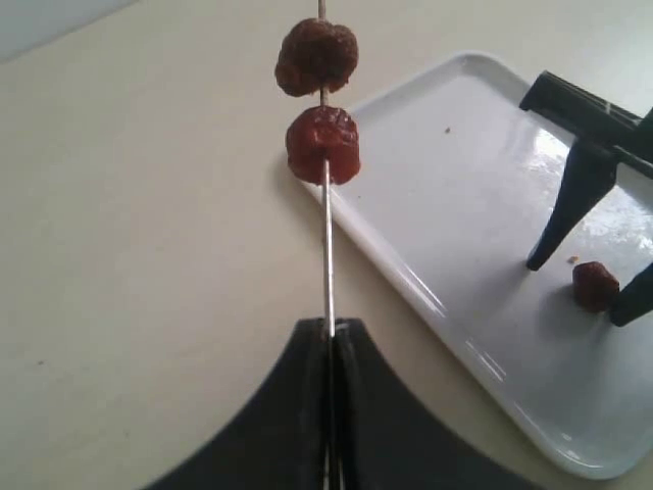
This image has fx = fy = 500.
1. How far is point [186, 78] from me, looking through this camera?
Approx. 37.9 cm.
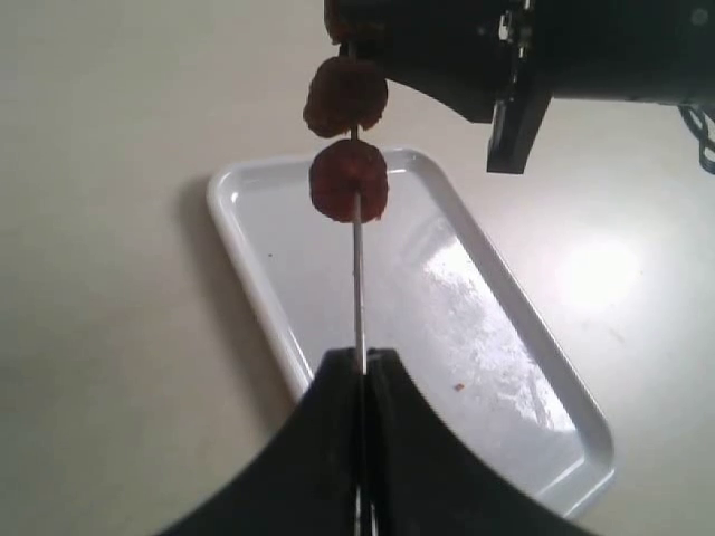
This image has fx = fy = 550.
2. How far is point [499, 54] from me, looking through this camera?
Approx. 19.4 cm.
